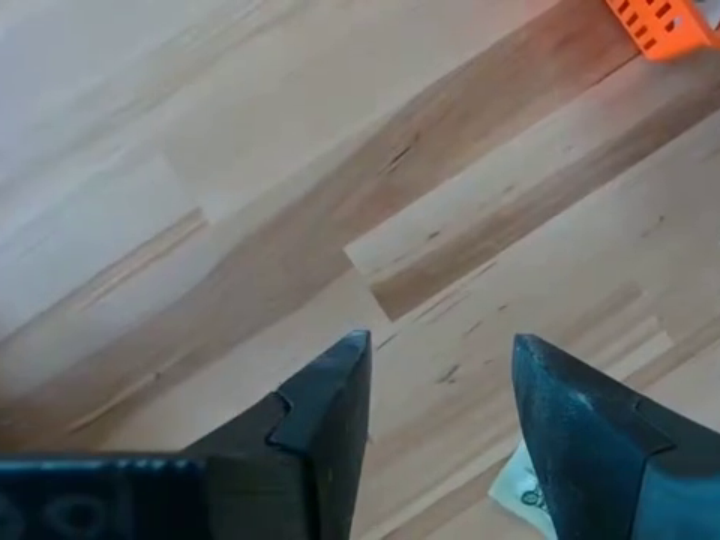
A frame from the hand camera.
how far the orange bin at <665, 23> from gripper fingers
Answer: 18.8 cm from the fingertips.
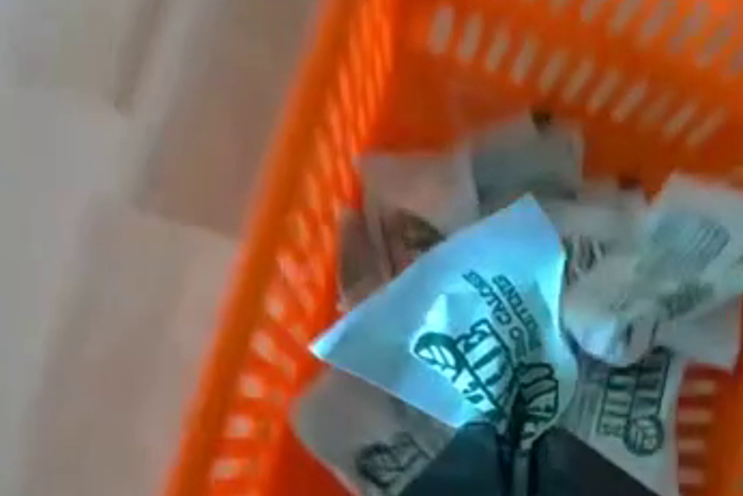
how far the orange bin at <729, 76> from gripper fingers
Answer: 10.8 cm from the fingertips.
